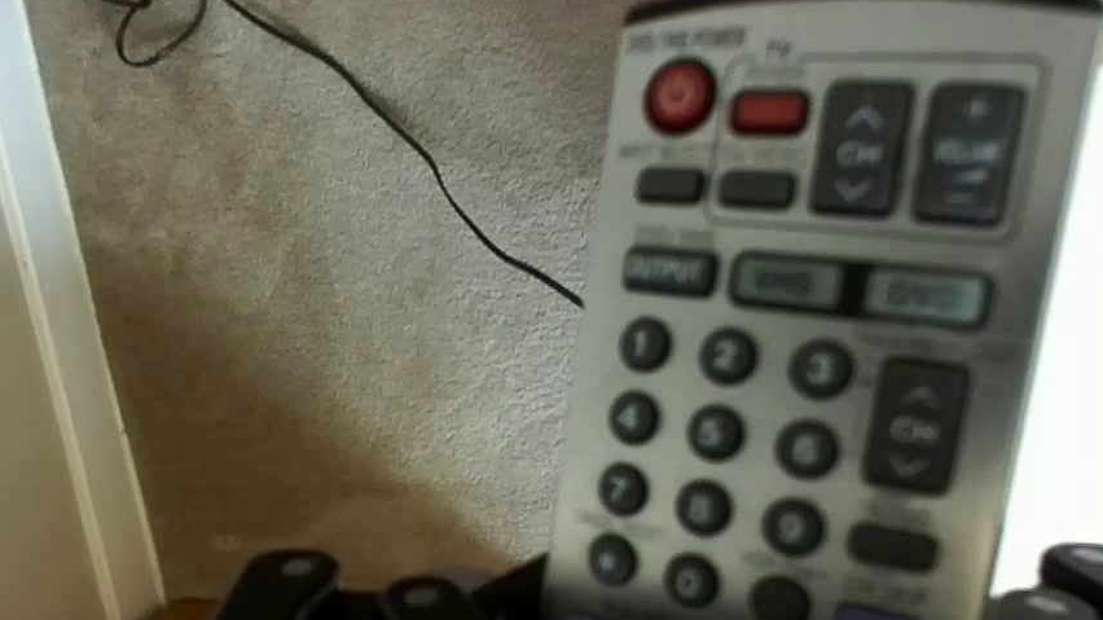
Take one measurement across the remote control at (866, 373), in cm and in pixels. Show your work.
Real size: about 5.0 cm
Edge pixels: (581, 327), (1026, 399)
Apparent size = sqrt((1026 - 581)^2 + (399 - 327)^2) = 451 px
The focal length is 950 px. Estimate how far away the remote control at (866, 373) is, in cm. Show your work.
Depth = focal length * real size / apparent size = 950 * 5.0 / 451 = 10.5 cm
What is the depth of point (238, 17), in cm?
100.6
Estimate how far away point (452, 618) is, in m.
0.117
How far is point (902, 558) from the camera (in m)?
0.101
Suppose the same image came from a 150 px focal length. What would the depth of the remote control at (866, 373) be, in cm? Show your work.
Depth = focal length * real size / apparent size = 150 * 5.0 / 451 = 1.7 cm
